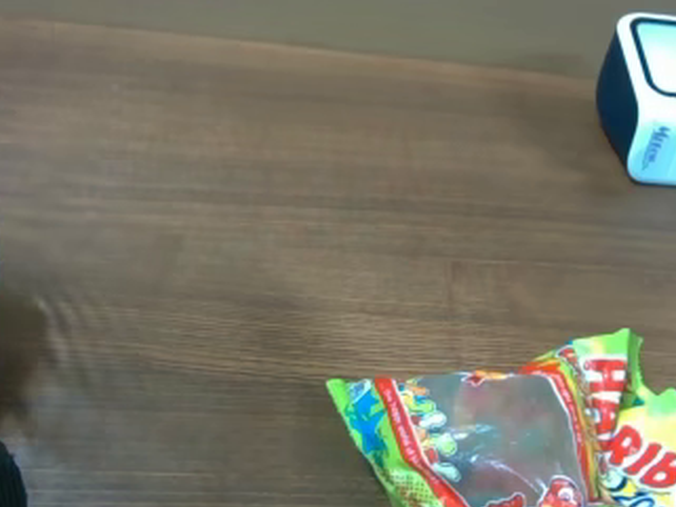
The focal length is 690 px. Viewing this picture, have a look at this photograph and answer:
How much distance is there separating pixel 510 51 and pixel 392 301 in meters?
0.34

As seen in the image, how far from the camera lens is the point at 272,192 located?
453 millimetres

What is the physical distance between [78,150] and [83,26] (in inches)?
7.87

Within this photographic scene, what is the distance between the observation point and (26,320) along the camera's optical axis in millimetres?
355

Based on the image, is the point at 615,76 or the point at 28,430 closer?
the point at 28,430

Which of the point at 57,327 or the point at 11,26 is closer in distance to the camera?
the point at 57,327

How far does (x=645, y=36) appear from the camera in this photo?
0.50m

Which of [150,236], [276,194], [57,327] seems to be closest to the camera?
[57,327]

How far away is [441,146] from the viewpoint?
1.682 ft

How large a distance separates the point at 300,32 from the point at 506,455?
0.45 m

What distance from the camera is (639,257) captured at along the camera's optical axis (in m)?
0.43

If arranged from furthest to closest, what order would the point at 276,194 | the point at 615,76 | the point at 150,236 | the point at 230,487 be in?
the point at 615,76 > the point at 276,194 > the point at 150,236 > the point at 230,487

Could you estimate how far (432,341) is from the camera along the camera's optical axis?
14.41 inches

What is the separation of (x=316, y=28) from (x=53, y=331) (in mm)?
375

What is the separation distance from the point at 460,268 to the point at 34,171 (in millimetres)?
278

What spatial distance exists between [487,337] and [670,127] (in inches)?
8.90

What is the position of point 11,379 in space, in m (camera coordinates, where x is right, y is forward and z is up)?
(-0.152, 0.329, -0.059)

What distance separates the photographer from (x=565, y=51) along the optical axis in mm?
613

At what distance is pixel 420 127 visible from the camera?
1.744ft

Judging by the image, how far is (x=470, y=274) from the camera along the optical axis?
407 millimetres

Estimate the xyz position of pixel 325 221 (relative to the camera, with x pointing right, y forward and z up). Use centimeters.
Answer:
(-0.7, 43.4, 2.0)

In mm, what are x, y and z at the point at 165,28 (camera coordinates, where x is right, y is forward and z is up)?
(-154, 617, 202)
